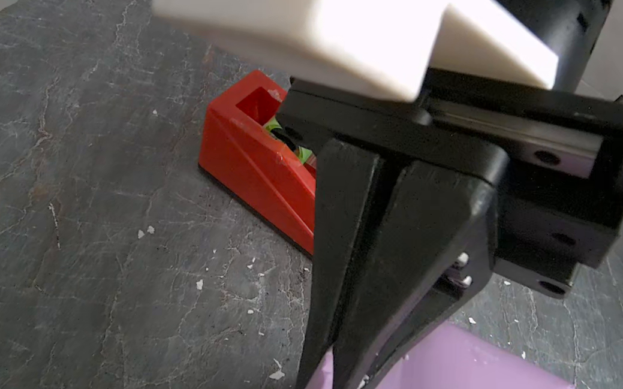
Question: Quick one: depth of the spot at (294, 243)?
Answer: 31.3 centimeters

Question: the spot at (10, 35) further than 78 centimeters from cam
Answer: no

Question: How far off is the spot at (500, 153) from whoever took this picture?
Answer: 9.7 centimeters

Question: Tell me the distance from the viewpoint to the spot at (321, 351).
Answer: 10.7 centimeters

Question: Camera-wise, the spot at (334, 289) or the spot at (518, 251), which is closer?
Answer: the spot at (334, 289)

Question: The spot at (258, 334) — depth?
Answer: 26.6 centimeters

